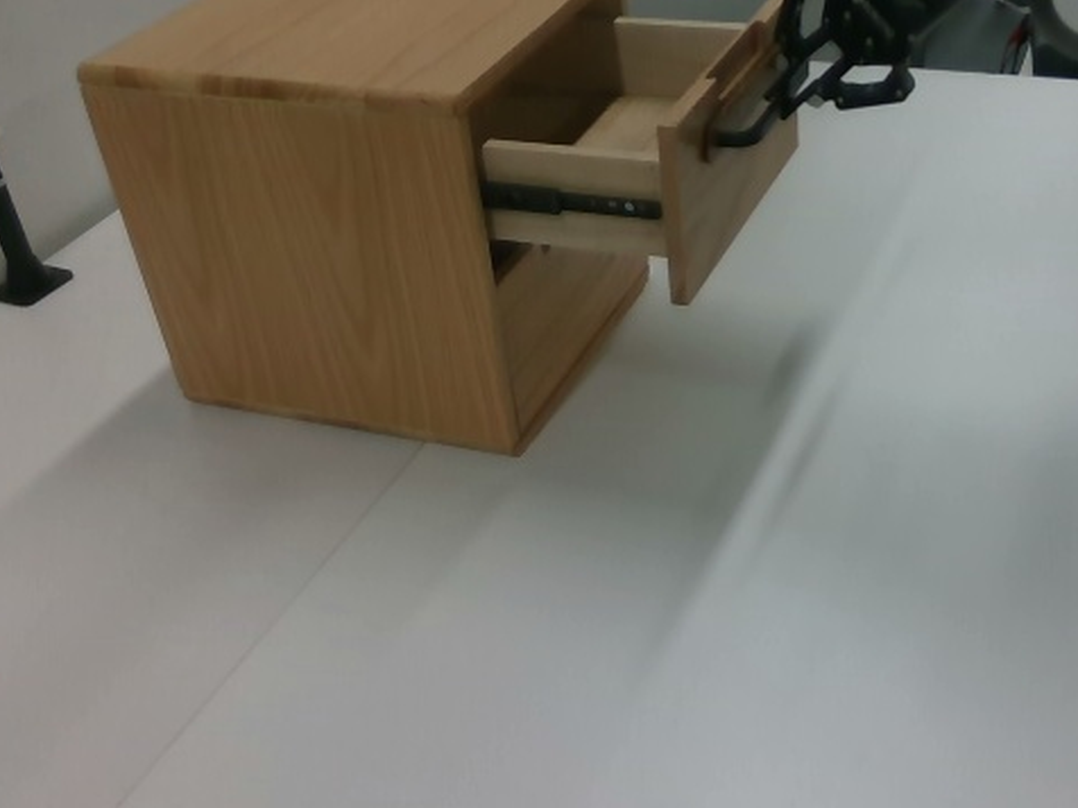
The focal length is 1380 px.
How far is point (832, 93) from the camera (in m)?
1.088
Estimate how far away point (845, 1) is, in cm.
104.0
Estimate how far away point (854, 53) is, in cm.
105.2
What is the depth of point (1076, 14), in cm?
86.0
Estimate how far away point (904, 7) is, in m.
1.000
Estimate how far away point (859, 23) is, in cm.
104.5
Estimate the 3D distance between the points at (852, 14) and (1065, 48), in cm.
20.0
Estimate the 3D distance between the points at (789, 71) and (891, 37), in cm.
8.8
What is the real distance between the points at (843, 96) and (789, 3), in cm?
8.2
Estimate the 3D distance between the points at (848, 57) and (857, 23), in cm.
2.6
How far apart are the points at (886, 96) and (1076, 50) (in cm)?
20.2
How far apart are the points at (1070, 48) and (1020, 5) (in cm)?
15.5
